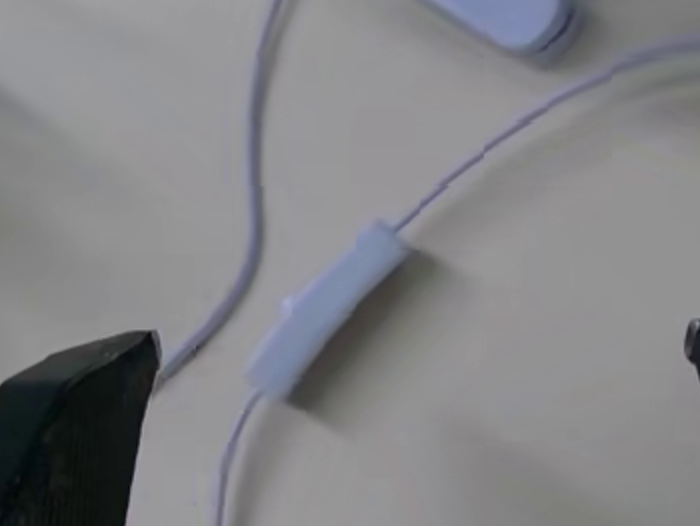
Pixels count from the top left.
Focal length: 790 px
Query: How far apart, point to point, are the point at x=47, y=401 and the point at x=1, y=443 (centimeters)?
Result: The distance is about 0.6cm.
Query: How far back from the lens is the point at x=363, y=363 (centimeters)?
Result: The point at x=363, y=363 sits about 21.8cm away.
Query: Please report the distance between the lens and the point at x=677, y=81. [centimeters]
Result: That's 21.8cm.
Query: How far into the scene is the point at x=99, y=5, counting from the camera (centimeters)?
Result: 33.4cm, roughly.
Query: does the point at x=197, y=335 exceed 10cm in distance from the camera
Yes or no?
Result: yes
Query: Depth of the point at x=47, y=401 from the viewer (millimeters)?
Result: It's roughly 71mm from the lens.
